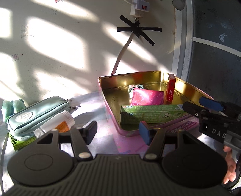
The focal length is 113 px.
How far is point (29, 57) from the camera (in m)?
0.30
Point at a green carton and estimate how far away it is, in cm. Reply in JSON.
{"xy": [152, 113], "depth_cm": 26.8}
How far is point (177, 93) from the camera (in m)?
0.42
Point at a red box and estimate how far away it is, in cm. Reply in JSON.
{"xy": [171, 89], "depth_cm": 35.5}
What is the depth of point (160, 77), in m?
0.51
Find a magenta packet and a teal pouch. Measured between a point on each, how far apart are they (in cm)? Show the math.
Magenta packet: pixel (147, 97), depth ~ 33.2 cm
Teal pouch: pixel (37, 111), depth ~ 25.9 cm
Gap across the image ~ 32.1 cm
Depth gap = 33.2 - 25.9 = 7.3 cm
Distance = sqrt(gap across the image**2 + depth gap**2) = sqrt(32.1**2 + 7.3**2) = 32.9 cm
